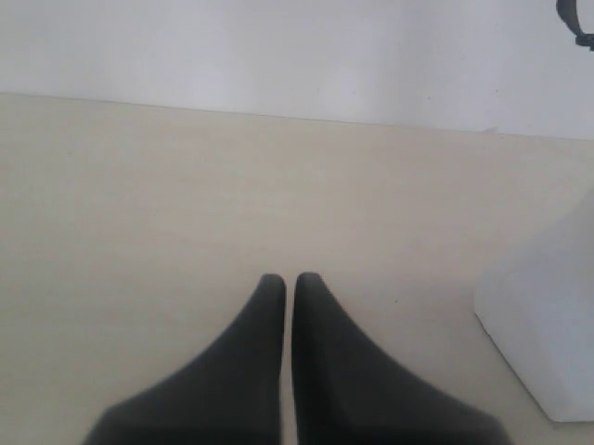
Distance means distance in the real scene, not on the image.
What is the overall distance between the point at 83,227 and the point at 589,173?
2.140 ft

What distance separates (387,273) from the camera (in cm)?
42.6

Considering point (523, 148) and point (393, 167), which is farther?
point (523, 148)

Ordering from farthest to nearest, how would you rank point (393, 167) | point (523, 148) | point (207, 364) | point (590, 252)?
point (523, 148) > point (393, 167) > point (590, 252) > point (207, 364)

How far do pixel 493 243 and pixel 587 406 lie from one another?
20.4 cm

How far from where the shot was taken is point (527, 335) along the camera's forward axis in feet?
1.12

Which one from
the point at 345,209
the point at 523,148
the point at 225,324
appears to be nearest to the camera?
the point at 225,324

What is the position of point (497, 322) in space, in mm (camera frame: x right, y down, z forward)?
(162, 96, 368)

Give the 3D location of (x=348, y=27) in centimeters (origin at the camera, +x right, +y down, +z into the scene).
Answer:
(7.3, -24.1, 63.2)

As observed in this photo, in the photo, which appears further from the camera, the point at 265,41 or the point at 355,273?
the point at 265,41

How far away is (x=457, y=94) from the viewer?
0.70 metres

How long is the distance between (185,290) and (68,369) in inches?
3.97

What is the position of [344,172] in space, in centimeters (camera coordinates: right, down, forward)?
(6.3, -3.7, 58.0)

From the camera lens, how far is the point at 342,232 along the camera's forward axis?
1.552ft

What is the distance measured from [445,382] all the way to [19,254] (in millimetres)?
366

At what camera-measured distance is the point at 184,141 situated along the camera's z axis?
612mm

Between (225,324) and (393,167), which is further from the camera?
(393,167)

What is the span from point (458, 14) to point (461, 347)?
470 millimetres

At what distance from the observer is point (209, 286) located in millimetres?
388

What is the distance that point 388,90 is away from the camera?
2.267ft

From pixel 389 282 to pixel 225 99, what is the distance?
1.327 feet

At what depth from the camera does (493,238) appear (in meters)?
0.49

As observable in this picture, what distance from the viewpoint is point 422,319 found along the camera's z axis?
0.38m
